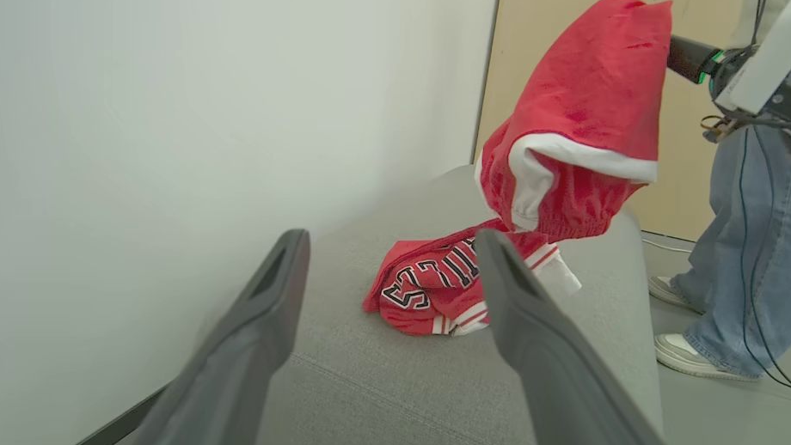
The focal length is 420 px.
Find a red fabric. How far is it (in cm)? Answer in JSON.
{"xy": [428, 277], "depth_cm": 47.5}
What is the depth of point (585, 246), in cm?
82.5
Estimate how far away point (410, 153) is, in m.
1.550
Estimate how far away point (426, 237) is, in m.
0.752
